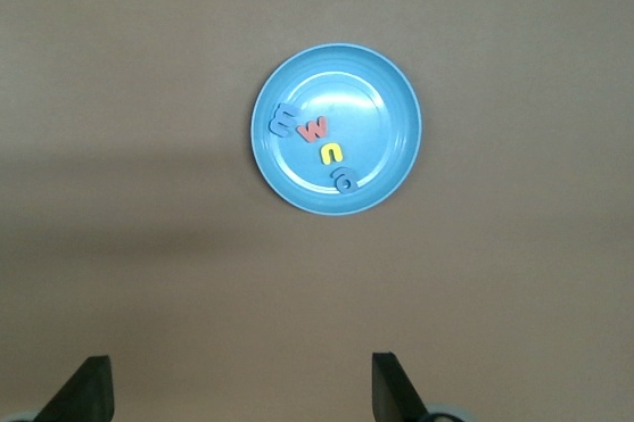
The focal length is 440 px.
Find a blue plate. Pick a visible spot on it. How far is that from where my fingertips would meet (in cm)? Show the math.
Where the fingertips would meet: at (243, 360), depth ≈ 16.4 cm
Blue plate: at (336, 117), depth ≈ 52.6 cm
Ahead = object depth - fingertip depth = 52.6 - 16.4 = 36.2 cm
Right of the fingertips ≈ 8.7 cm
Down from the fingertips ≈ -15.8 cm
Straight-line distance = sqrt(ahead^2 + right^2 + down^2) = sqrt(36.2^2 + 8.7^2 + (-15.8)^2) = 40.4 cm
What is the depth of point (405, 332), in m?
0.590
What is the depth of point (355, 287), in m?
0.575
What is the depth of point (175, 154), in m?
0.535
